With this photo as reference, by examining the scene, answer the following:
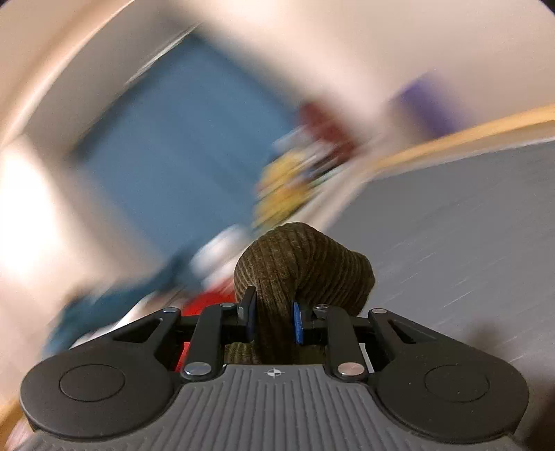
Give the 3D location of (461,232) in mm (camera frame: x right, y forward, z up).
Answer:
(430, 488, 1)

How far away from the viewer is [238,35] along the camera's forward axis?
1.35 m

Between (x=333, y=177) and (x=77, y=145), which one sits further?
(x=77, y=145)

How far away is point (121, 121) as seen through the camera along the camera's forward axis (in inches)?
75.67

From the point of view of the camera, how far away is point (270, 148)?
204.7 cm

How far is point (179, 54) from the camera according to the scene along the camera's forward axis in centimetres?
187.9

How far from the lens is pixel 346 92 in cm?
130.3

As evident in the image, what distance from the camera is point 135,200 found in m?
2.02

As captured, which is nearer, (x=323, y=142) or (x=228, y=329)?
(x=228, y=329)

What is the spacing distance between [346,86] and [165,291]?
1435 millimetres

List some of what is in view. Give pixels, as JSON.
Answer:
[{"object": "brown pants", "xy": [302, 264]}]

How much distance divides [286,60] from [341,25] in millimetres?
397

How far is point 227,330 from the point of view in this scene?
3.66 inches

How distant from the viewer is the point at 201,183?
80.66 inches

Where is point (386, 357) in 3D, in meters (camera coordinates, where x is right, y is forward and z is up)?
(0.034, 0.067, -0.038)

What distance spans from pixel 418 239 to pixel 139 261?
172.1 cm

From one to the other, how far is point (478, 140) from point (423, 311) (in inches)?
20.80

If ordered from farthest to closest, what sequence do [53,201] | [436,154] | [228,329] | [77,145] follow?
[77,145], [53,201], [436,154], [228,329]
